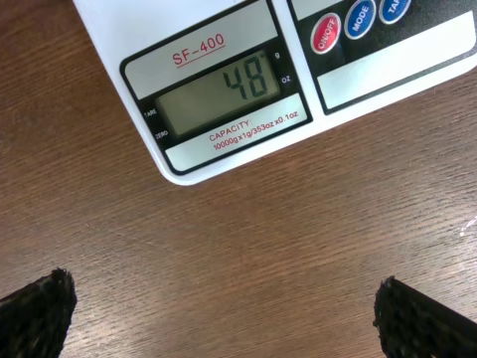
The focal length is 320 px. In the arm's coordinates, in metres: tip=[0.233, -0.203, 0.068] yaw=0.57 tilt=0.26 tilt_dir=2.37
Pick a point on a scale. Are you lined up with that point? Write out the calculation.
Scale: pixel (240, 75)
Where the gripper would land: (238, 214)
Gap right in the picture ≈ 0.001 m
Gap up in the picture ≈ 0.068 m
Picture right, in the arm's axes = (cos(yaw), sin(yaw)) = (cos(0.57), sin(0.57)) = (0.842, 0.540)
Picture up, in the arm's axes = (-sin(yaw), cos(yaw)) = (-0.540, 0.842)
Move = gap right × picture right + gap up × picture up = 0.001 × (0.842, 0.540) + 0.068 × (-0.540, 0.842) = (-0.036, 0.058) m
Goal = tip + move = (0.233, -0.203) + (-0.036, 0.058) = (0.197, -0.145) m
Length of the move = √((-0.036)² + 0.058²) = 0.068 m
Lined up (within 0.02 m)? 0.068 ≥ 0.02, so no
